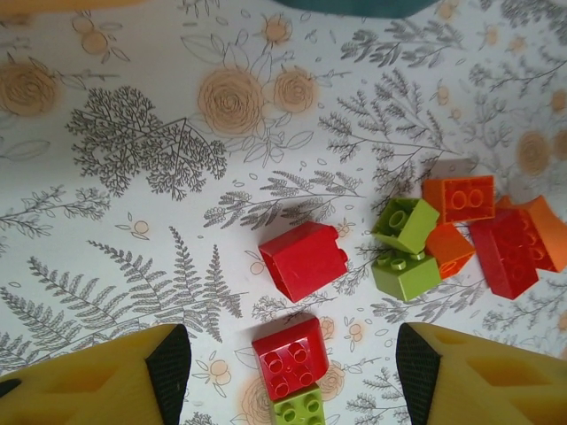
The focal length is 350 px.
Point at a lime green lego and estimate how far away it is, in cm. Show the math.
Position in the image: (406, 221)
Endpoints: (393, 247), (418, 199)
Size in pixels = sqrt((418 - 393)^2 + (247 - 199)^2) = 54 px
Real size ≈ 3.6 cm
Depth = focal length * real size / size in pixels = 350 * 3.6 / 54 = 23.3 cm
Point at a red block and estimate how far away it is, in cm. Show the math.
Position in the image: (292, 354)
Endpoints: (261, 372), (325, 347)
Size in pixels = sqrt((325 - 261)^2 + (372 - 347)^2) = 69 px
Real size ≈ 4.5 cm
Depth = focal length * real size / size in pixels = 350 * 4.5 / 69 = 22.8 cm
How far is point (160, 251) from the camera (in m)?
0.20
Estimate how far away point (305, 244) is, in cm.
19.6
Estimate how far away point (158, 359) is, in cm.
7.4
